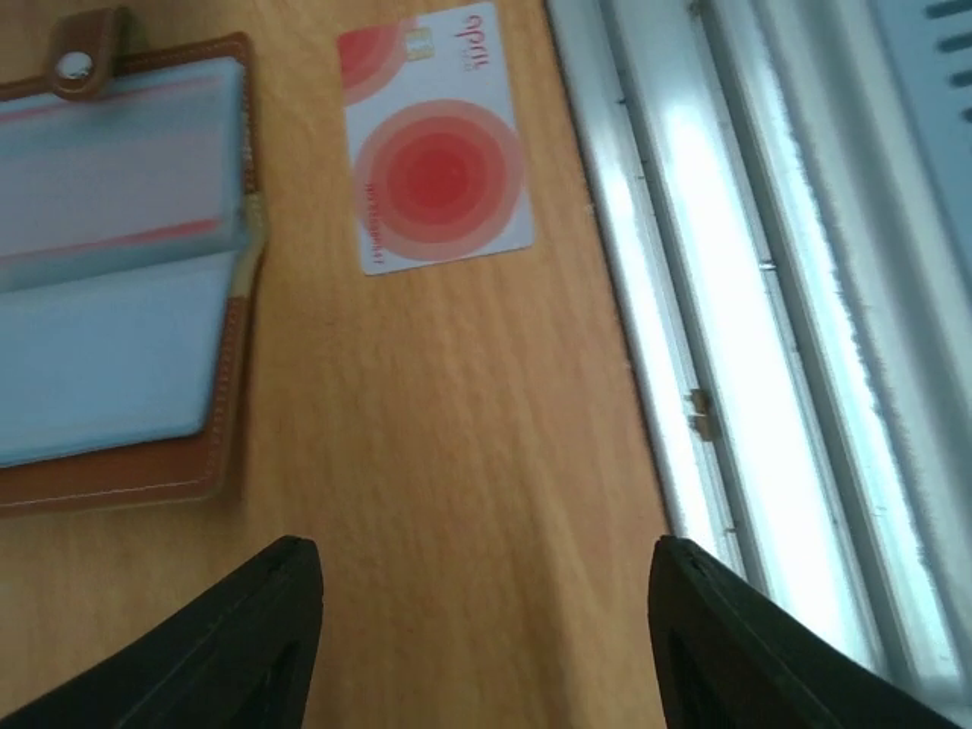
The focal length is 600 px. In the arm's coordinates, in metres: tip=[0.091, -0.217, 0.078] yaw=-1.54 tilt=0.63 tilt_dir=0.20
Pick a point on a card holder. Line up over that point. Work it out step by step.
Card holder: pixel (132, 211)
Going straight down, the gripper lands at: (518, 524)
Gap right in the picture ≈ -0.117 m
Gap up in the picture ≈ 0.091 m
Picture right, in the arm's axes = (cos(yaw), sin(yaw)) = (cos(-1.54), sin(-1.54)) = (0.031, -1.000)
Picture up, in the arm's axes = (-sin(yaw), cos(yaw)) = (1.000, 0.031)
Move = gap right × picture right + gap up × picture up = -0.117 × (0.031, -1.000) + 0.091 × (1.000, 0.031) = (0.087, 0.120) m
Target = tip + move = (0.091, -0.217) + (0.087, 0.120) = (0.178, -0.097) m
Distance to move = √(0.087² + 0.120²) = 0.148 m
Already lined up (within 0.02 m)? 0.148 ≥ 0.02, so no
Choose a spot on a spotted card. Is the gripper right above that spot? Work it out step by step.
Spotted card: pixel (433, 140)
Going straight down, the gripper lands at: (518, 524)
Gap right in the picture ≈ -0.026 m
Gap up in the picture ≈ 0.116 m
Picture right, in the arm's axes = (cos(yaw), sin(yaw)) = (cos(-1.54), sin(-1.54)) = (0.031, -1.000)
Picture up, in the arm's axes = (-sin(yaw), cos(yaw)) = (1.000, 0.031)
Move = gap right × picture right + gap up × picture up = -0.026 × (0.031, -1.000) + 0.116 × (1.000, 0.031) = (0.115, 0.030) m
Target = tip + move = (0.091, -0.217) + (0.115, 0.030) = (0.206, -0.187) m
Distance to move = √(0.115² + 0.030²) = 0.119 m
Lined up (within 0.02 m)? 0.119 ≥ 0.02, so no
